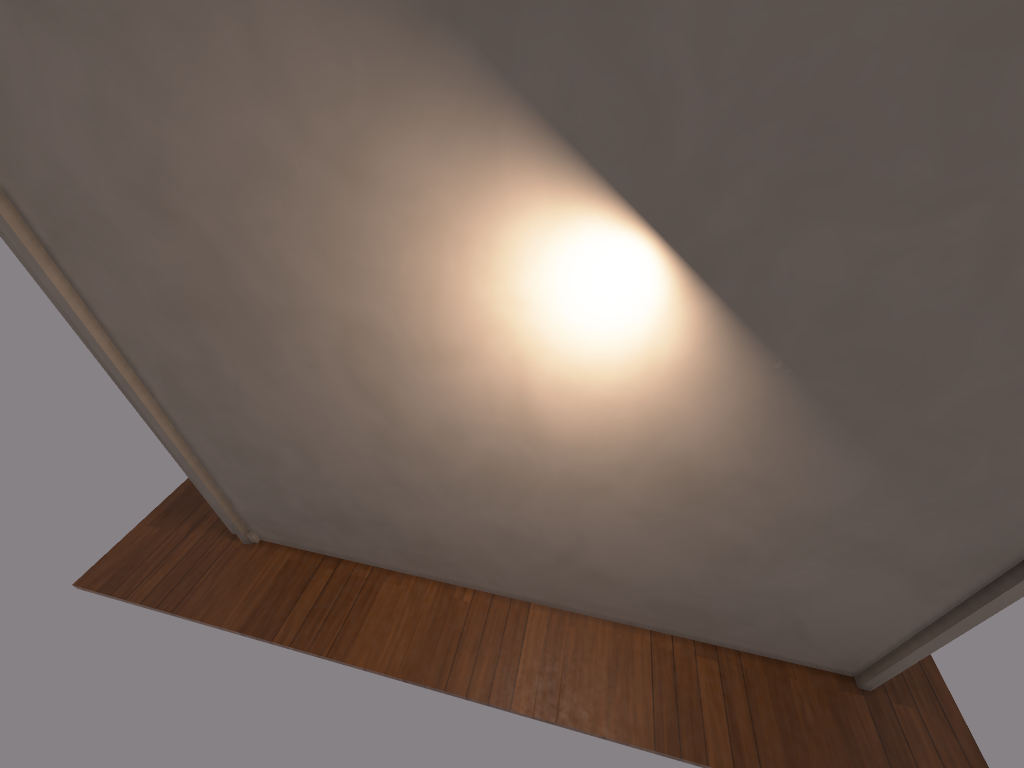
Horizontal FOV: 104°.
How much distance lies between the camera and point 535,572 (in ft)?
7.481

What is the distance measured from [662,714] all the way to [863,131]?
253.9 centimetres

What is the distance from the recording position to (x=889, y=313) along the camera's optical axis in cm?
105.6

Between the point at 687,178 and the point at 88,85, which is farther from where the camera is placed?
the point at 88,85

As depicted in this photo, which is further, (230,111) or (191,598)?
(191,598)

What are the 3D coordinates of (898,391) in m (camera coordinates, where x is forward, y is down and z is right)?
(1.177, 0.022, 1.127)

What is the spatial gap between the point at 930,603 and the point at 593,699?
1579mm

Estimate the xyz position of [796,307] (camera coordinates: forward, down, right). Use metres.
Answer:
(1.100, -0.209, 0.776)

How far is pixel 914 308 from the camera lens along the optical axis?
1036 millimetres

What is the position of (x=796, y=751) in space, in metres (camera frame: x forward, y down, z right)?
(1.949, 1.775, 1.374)

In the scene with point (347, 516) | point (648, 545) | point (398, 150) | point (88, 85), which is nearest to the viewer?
point (398, 150)

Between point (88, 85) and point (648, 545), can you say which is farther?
point (648, 545)

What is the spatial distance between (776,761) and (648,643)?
69.2 centimetres

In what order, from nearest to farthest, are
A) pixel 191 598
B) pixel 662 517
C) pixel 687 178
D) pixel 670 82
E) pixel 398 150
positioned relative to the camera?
pixel 670 82 → pixel 687 178 → pixel 398 150 → pixel 662 517 → pixel 191 598

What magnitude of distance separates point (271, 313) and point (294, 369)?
265 millimetres

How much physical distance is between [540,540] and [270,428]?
4.839 ft

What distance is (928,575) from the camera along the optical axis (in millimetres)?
1597

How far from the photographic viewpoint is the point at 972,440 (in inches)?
47.86

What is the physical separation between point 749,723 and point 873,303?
7.134ft

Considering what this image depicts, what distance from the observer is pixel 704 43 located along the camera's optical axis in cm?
82.9

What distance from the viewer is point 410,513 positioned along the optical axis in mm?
2203

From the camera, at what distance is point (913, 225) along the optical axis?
933mm

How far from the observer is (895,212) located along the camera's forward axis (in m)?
0.926
